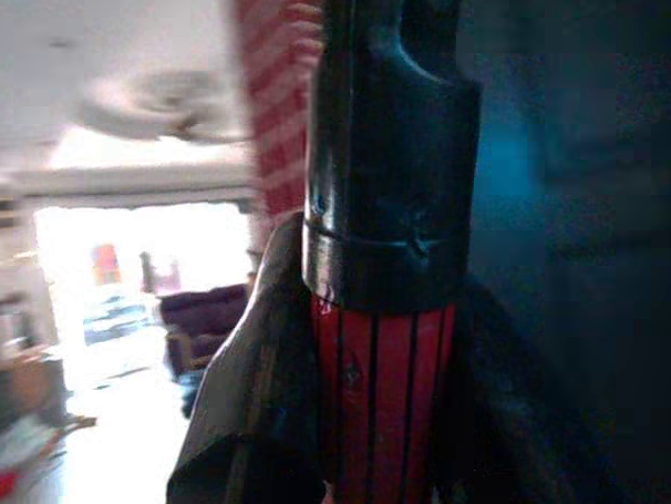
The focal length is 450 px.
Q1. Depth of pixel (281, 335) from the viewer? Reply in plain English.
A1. Estimated at 0.061 meters.

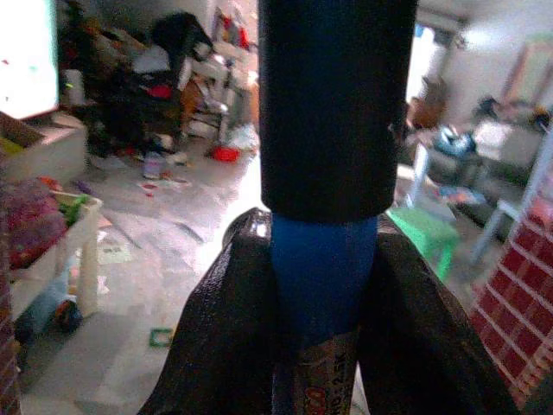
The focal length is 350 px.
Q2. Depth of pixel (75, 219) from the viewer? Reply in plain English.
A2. Estimated at 0.913 meters.

